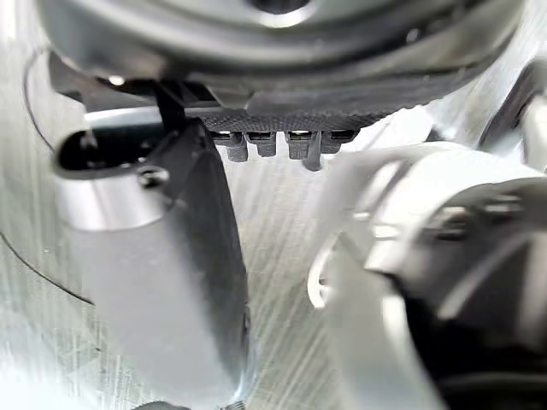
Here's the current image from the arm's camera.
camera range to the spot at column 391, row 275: 18cm
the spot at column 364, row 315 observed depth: 18cm
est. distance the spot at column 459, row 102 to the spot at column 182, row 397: 67cm
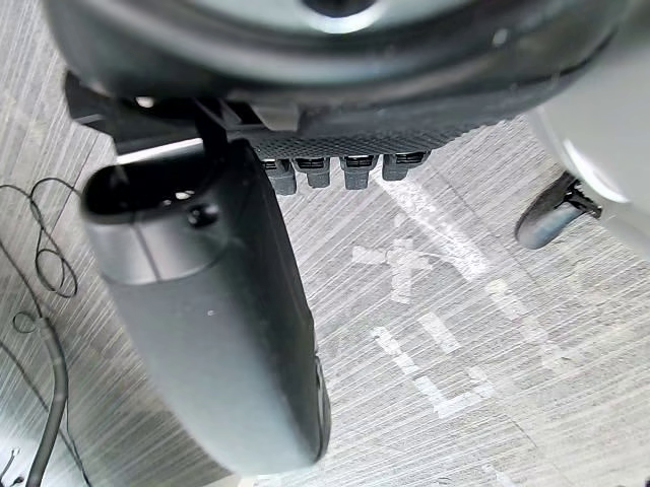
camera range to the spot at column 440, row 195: 59cm
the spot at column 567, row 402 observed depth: 66cm
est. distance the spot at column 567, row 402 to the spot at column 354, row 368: 47cm
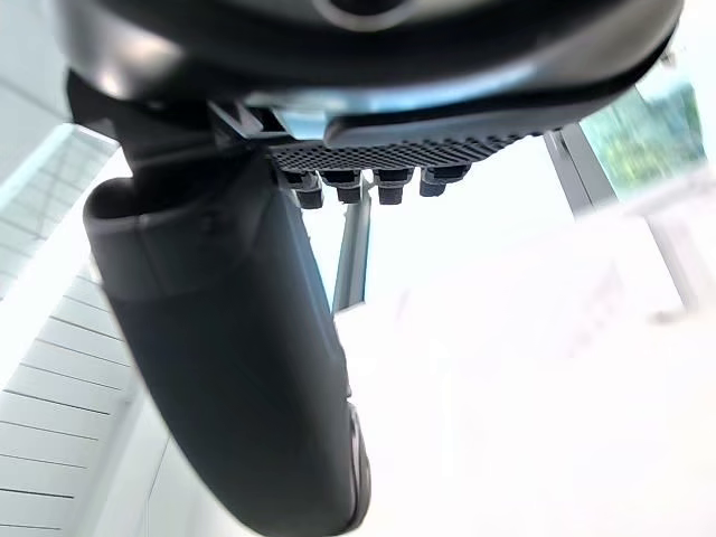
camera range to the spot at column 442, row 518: 70cm
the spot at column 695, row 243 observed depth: 62cm
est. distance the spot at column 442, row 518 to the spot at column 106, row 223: 86cm
